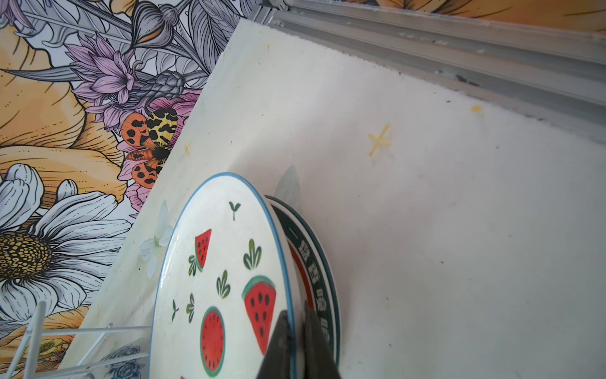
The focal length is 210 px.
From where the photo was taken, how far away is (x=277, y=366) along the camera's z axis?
0.207 feet

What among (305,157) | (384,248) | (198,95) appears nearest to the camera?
(384,248)

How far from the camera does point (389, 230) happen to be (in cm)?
13.5

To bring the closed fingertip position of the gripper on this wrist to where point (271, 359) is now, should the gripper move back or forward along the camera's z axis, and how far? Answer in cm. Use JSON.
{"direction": "back", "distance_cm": 2.9}

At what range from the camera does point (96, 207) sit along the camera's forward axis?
0.385 metres

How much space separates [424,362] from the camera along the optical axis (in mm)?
111

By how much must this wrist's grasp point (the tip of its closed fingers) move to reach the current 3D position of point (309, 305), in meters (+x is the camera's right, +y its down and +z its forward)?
(0.008, 0.003, 0.022)

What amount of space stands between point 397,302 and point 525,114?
11.4 centimetres

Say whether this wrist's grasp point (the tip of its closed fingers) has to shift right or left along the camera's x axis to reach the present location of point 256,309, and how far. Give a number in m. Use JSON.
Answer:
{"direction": "left", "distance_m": 0.022}

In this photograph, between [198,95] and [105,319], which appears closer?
[198,95]

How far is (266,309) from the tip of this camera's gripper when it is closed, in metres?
0.025

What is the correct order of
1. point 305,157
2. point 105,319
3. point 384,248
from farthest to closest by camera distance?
point 105,319 > point 305,157 > point 384,248

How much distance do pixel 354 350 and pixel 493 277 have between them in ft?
0.276

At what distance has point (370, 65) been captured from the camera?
0.170 m

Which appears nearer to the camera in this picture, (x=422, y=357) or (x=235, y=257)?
(x=422, y=357)

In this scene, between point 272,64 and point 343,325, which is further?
point 272,64

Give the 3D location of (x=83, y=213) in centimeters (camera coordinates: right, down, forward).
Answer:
(-38.2, 2.0, 37.9)

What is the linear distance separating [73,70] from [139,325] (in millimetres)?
339

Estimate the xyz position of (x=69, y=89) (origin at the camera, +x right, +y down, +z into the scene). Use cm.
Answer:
(-30.6, -14.2, 28.7)

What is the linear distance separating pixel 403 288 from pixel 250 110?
0.235m

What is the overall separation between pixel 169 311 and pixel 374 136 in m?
0.236

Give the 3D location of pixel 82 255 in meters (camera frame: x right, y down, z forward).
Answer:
(-0.426, 0.101, 0.421)

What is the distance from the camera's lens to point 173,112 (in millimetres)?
371

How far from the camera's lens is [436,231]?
4.73 inches

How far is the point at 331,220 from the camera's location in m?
0.161

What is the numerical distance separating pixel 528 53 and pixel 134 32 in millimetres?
427

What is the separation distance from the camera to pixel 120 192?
15.55 inches
